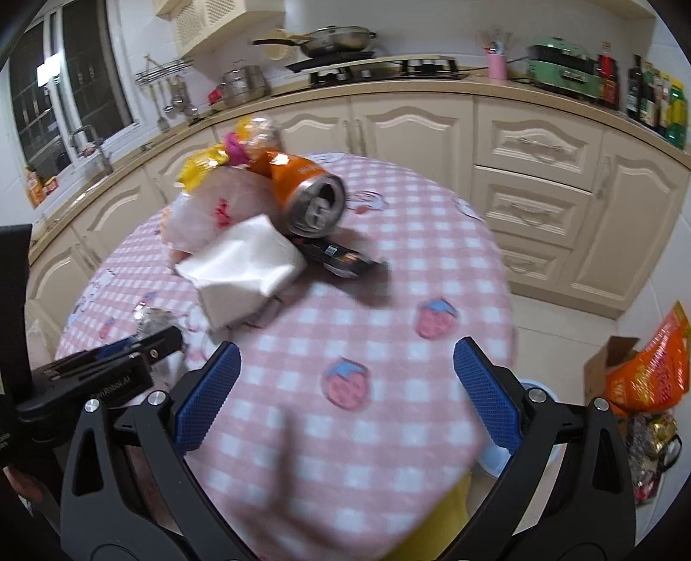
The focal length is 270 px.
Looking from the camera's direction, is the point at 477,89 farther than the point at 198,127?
No

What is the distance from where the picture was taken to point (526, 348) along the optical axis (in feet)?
2.560

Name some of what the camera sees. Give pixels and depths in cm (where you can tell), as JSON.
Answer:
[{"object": "cardboard box", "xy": [604, 367]}, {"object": "orange can", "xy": [311, 194], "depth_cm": 18.5}]

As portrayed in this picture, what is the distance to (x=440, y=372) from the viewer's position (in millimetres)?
130

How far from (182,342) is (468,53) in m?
1.370

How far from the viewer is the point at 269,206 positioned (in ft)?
0.670

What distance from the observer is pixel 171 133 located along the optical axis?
4.272 ft

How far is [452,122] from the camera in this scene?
25.70 inches

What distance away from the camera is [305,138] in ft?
3.098

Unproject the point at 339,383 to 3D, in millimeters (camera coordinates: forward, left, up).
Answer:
(137, 4, -65)

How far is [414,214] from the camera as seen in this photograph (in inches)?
9.57

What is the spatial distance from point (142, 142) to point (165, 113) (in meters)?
0.253

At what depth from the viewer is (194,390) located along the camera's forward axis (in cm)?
7.5

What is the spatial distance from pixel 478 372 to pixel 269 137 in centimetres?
20.0

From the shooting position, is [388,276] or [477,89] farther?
[477,89]

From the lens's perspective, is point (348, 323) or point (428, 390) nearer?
point (428, 390)

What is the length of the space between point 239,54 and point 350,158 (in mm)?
1747

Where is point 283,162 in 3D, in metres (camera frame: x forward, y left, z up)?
(0.180, 0.046, 0.075)
